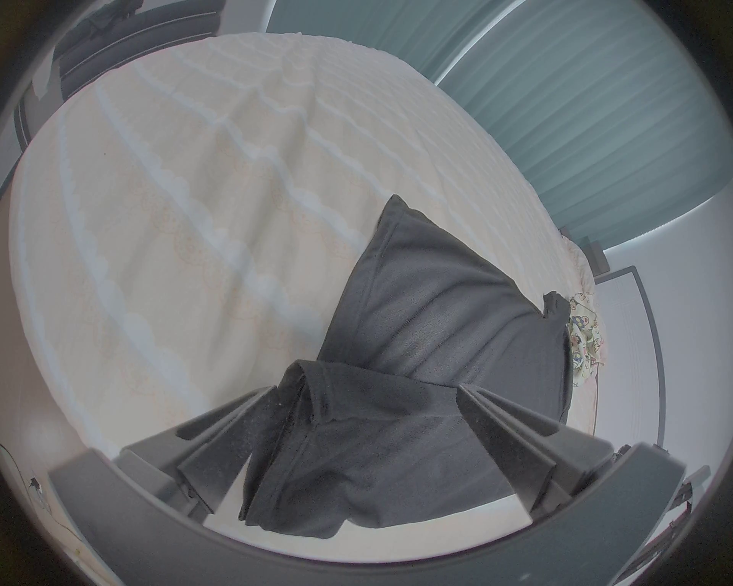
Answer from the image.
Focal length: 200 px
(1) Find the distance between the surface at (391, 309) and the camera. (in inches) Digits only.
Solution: 5.8
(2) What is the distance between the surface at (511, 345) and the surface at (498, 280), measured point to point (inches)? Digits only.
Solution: 3.5
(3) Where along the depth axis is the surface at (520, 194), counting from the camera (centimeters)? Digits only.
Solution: 55.1
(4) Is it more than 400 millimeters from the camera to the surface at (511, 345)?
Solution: No
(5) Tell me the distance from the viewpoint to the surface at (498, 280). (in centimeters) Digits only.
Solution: 23.4
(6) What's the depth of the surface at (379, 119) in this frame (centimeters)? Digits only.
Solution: 24.3
